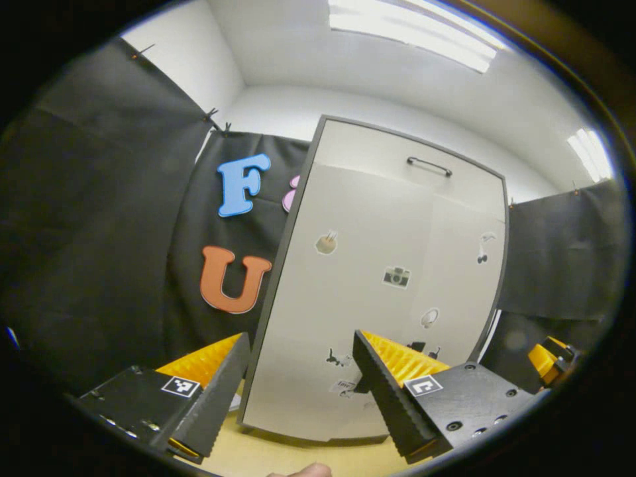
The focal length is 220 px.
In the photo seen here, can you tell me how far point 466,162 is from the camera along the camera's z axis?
0.427 metres

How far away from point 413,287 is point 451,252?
124mm

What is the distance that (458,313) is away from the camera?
1.217 ft

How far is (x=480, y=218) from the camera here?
1.281ft

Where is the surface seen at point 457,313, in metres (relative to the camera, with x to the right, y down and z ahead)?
(0.315, 0.185, 0.371)

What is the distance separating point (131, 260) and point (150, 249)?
108 millimetres

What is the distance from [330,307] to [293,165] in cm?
80.4

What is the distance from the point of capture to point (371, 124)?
1.439 ft

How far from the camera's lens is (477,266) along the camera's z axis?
38.2cm

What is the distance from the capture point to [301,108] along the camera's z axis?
129.9 centimetres

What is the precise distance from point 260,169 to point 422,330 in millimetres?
954

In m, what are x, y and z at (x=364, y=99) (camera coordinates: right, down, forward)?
(0.401, -1.301, 1.370)

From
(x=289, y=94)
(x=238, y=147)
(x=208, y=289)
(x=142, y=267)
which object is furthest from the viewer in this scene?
(x=289, y=94)

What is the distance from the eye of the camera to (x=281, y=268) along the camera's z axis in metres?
0.369

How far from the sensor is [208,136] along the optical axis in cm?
91.6

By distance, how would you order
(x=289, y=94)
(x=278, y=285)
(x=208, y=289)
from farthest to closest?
1. (x=289, y=94)
2. (x=208, y=289)
3. (x=278, y=285)

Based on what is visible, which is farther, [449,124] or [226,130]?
[449,124]

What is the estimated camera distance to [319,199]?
1.291 ft

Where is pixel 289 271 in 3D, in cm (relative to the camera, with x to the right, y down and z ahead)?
(-5.0, 6.6, 37.0)

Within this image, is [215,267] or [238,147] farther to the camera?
[238,147]

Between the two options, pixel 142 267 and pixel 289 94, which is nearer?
pixel 142 267

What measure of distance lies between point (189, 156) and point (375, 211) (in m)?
0.895

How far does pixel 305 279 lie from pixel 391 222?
0.665 feet
